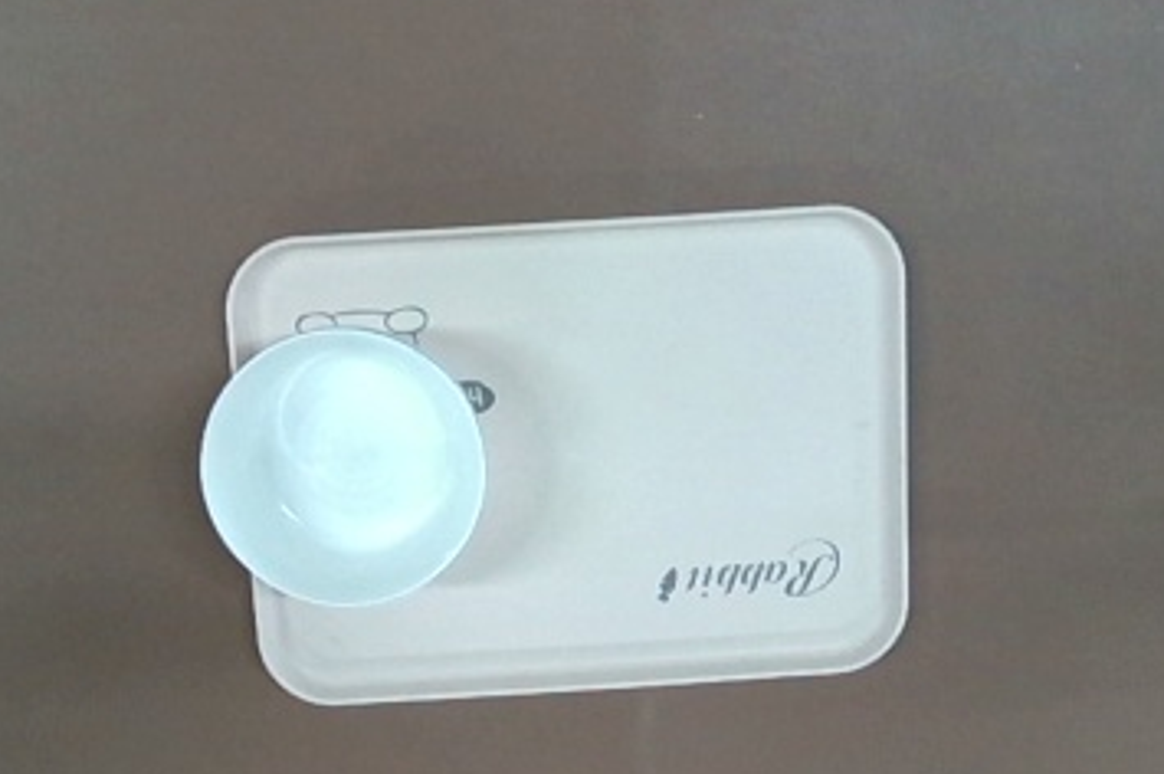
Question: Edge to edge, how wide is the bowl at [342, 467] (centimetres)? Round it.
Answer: It measures about 12 centimetres.

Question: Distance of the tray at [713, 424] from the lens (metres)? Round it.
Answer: I'd estimate 0.59 metres.

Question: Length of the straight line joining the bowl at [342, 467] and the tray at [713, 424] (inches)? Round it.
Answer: Straight line: 7 inches.

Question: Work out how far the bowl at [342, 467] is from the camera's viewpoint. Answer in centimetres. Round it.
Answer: I'd estimate 58 centimetres.

